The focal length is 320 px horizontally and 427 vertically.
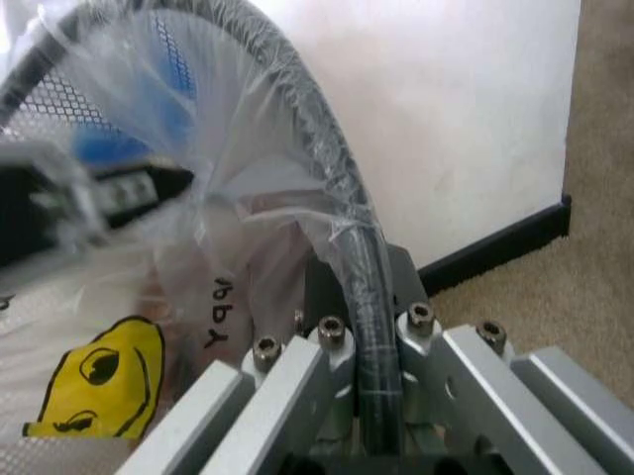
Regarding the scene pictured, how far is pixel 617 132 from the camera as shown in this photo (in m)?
0.596

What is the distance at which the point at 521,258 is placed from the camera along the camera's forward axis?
511 millimetres

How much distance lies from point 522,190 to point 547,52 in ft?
0.475

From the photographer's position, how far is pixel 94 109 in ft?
0.502

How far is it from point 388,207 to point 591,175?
0.398 metres

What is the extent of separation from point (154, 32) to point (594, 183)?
686 millimetres

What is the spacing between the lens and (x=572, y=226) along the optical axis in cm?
51.4

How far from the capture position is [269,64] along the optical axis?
0.108m

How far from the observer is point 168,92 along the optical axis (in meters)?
0.146

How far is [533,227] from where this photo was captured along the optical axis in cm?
49.4

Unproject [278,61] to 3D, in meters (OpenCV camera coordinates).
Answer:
(-0.012, -0.045, 0.107)

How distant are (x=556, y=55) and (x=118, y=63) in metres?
0.467

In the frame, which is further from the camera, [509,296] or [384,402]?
[509,296]

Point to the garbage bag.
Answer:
(149,287)

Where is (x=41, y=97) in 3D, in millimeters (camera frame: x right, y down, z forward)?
(-127, -50, 148)

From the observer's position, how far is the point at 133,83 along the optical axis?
0.145m

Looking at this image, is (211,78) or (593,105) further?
(593,105)

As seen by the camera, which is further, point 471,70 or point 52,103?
point 471,70
